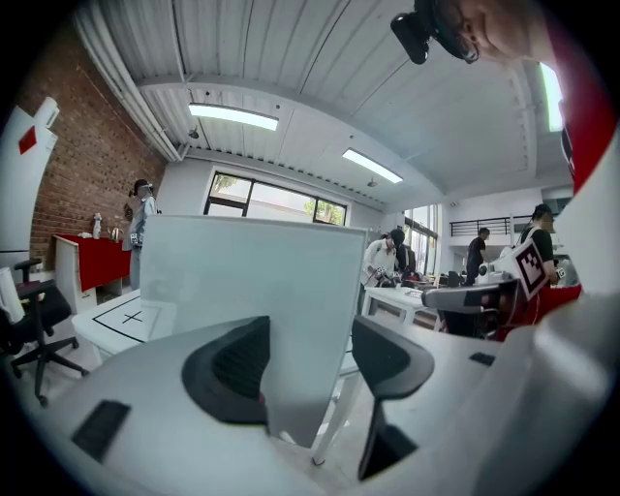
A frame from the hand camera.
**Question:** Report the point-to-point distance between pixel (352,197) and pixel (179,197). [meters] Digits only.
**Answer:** 4.04

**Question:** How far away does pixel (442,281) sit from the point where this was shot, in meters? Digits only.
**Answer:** 1.21

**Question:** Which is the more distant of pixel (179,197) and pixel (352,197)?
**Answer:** pixel (352,197)

